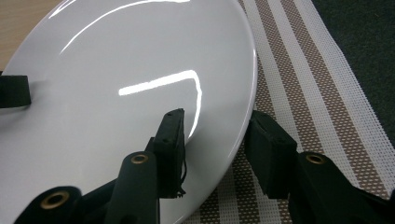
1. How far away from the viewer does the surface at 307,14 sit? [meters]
0.184 meters from the camera.
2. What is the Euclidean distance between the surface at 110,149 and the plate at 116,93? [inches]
The distance is about 1.8 inches.
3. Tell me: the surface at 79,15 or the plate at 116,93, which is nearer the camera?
Should be the plate at 116,93.
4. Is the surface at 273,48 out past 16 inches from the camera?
No
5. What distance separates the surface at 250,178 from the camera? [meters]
Its depth is about 0.126 meters.
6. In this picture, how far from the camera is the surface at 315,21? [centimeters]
Roughly 17.8 centimeters from the viewpoint.
